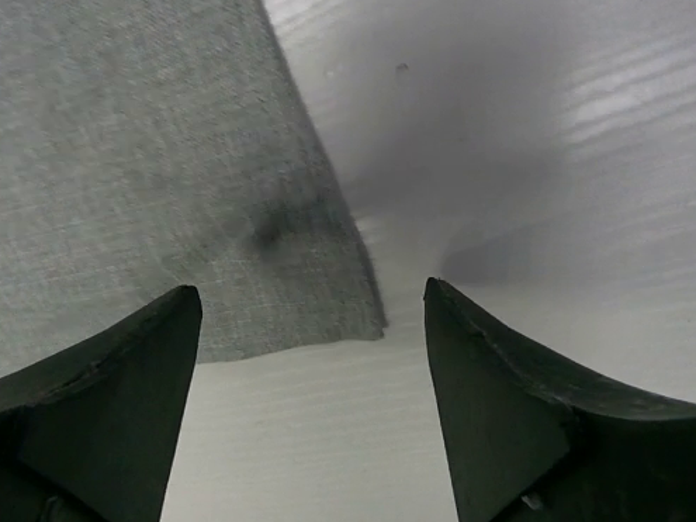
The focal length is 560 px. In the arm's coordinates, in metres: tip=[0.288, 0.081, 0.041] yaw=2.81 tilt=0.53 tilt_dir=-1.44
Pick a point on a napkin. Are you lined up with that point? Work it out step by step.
Napkin: pixel (61, 94)
Where the gripper would land: (327, 267)
Offset right in the image: about -0.077 m
Offset up in the image: about 0.049 m
Image right, in the arm's axes = (cos(yaw), sin(yaw)) = (cos(2.81), sin(2.81)) = (-0.946, 0.326)
Image up, in the arm's axes = (-sin(yaw), cos(yaw)) = (-0.326, -0.946)
Move = offset right * image right + offset up * image up = -0.077 * (-0.946, 0.326) + 0.049 * (-0.326, -0.946) = (0.057, -0.071) m
Target = tip + move = (0.288, 0.081) + (0.057, -0.071) = (0.345, 0.010) m
Length of the move = sqrt(0.057^2 + (-0.071)^2) = 0.091 m
Lined up (within 0.02 m)? 0.091 >= 0.02, so no
